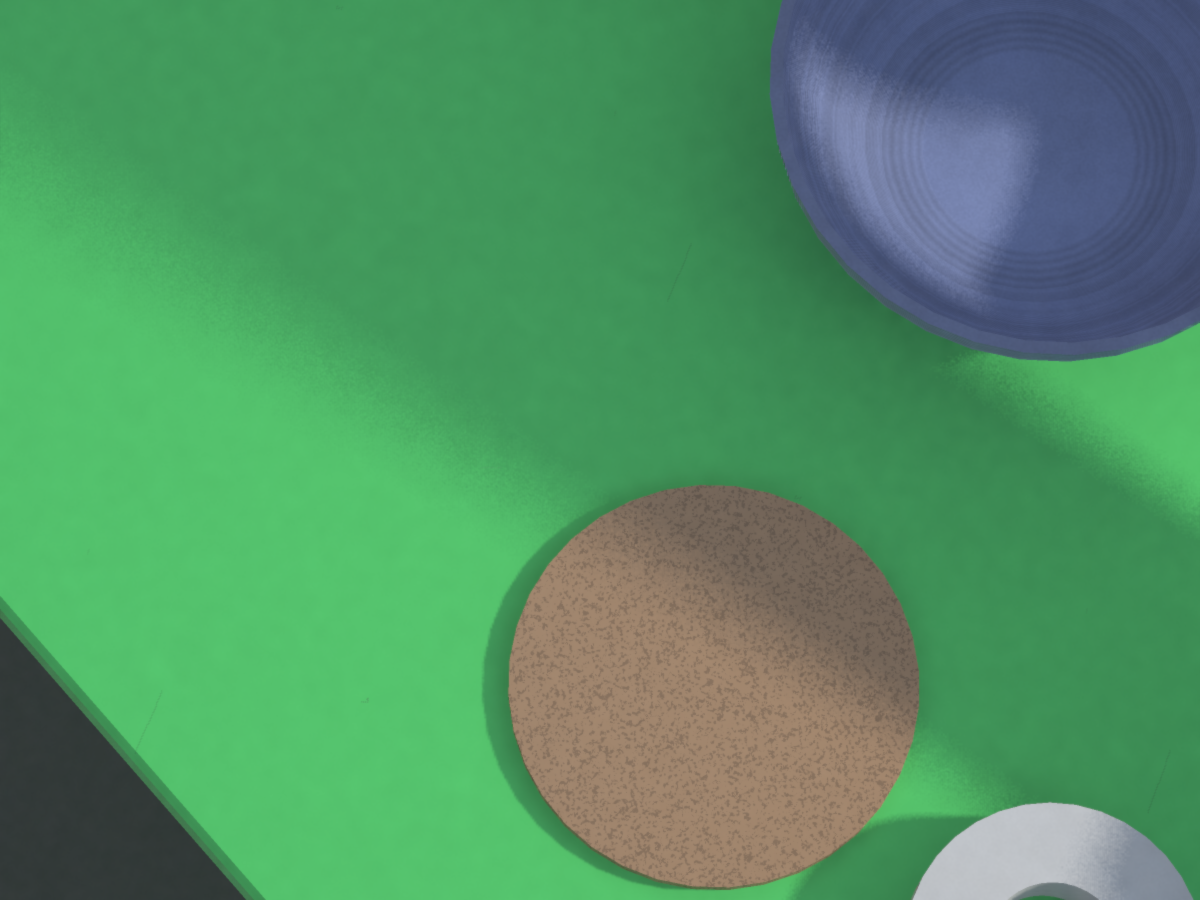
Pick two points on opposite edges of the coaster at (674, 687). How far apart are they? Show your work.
Actual size ≈ 9.8 cm
Opposite edges: (509, 687), (918, 687)
Size in pixels = 918 - 509 = 409 px
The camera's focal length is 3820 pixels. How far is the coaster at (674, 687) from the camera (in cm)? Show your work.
Depth = focal length × actual size / size in pixels = 3820 × 9.8 / 409 = 91.5 cm
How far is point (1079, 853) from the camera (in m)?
0.889
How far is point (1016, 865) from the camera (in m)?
0.888
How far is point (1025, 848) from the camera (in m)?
0.889
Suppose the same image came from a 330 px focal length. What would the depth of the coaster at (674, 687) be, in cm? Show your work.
Depth = focal length × actual size / size in pixels = 330 × 9.8 / 409 = 7.9 cm
